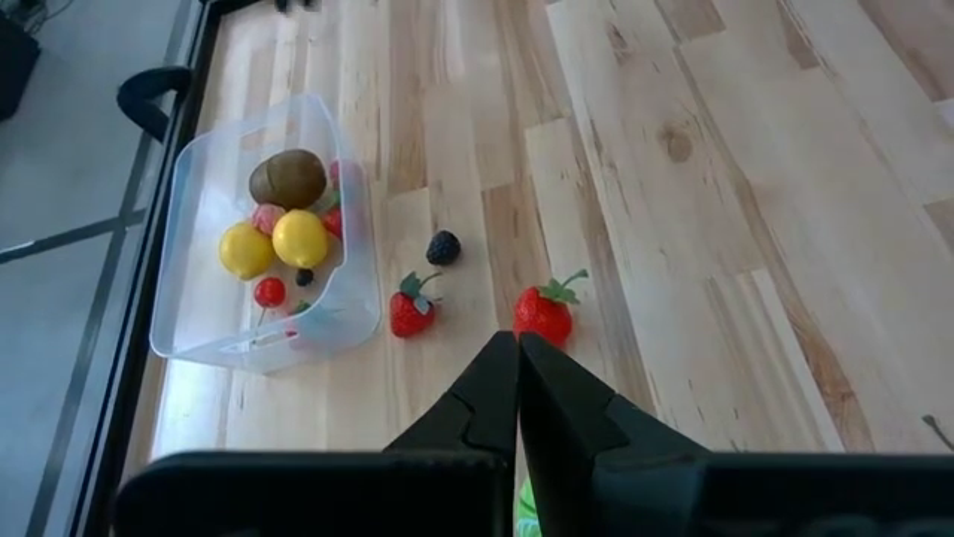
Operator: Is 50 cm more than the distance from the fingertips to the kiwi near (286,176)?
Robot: yep
